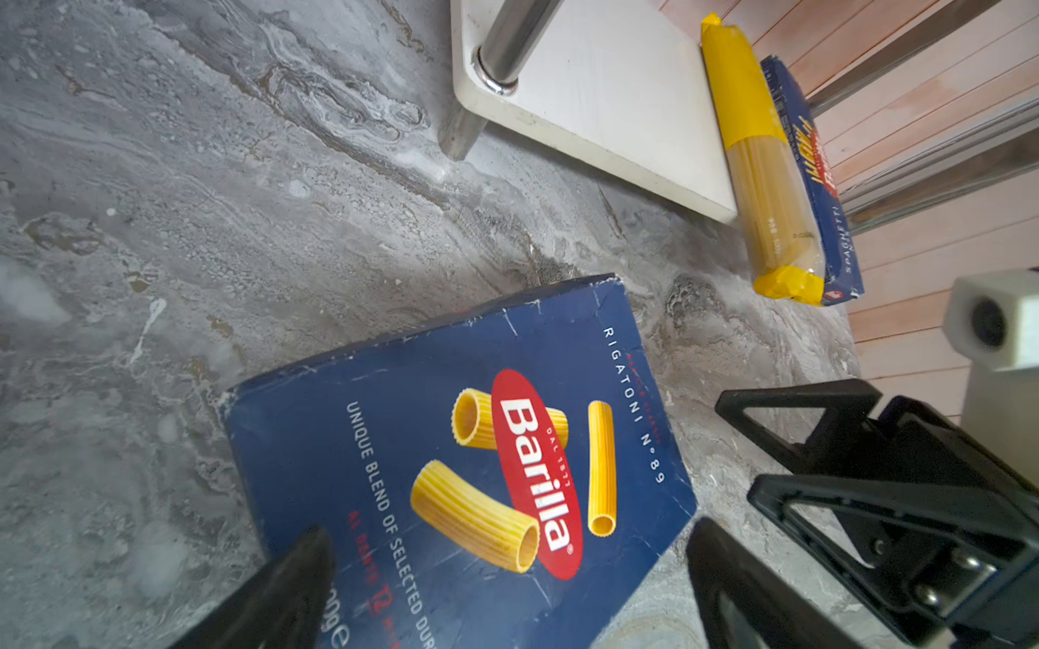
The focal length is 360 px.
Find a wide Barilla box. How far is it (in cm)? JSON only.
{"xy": [842, 287], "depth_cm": 35.7}
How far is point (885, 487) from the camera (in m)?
0.150
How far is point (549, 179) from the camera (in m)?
0.314
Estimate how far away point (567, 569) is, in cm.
15.9
